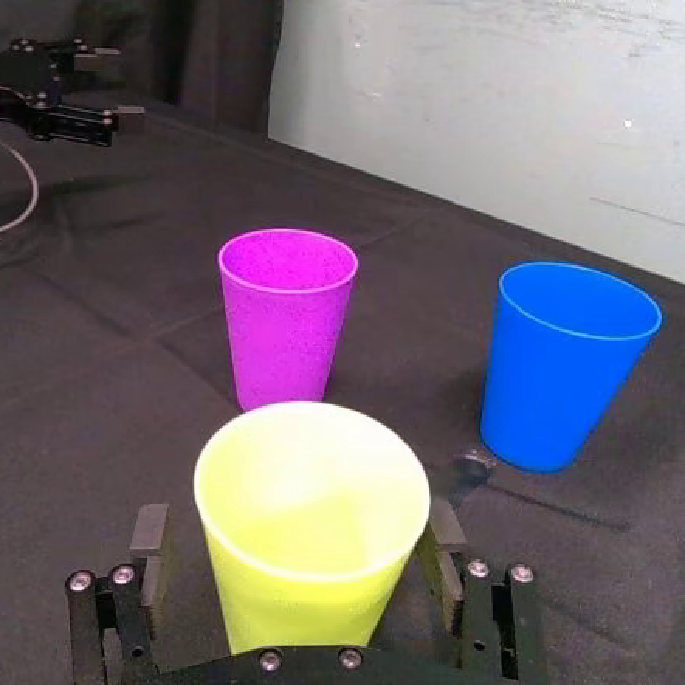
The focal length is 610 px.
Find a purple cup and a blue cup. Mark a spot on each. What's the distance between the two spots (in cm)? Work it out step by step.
Purple cup: pixel (289, 316), depth ≈ 26.0 cm
Blue cup: pixel (563, 361), depth ≈ 24.1 cm
Difference across the image ≈ 10.9 cm
Depth difference = 26.0 - 24.1 = 1.9 cm
Straight-line distance = √(difference across the image² + depth difference²) = √(10.9² + 1.9²) = 11.1 cm
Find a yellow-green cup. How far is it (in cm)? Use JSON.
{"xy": [312, 524], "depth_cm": 20.7}
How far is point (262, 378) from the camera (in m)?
0.287
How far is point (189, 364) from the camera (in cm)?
34.5
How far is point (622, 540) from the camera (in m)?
0.252
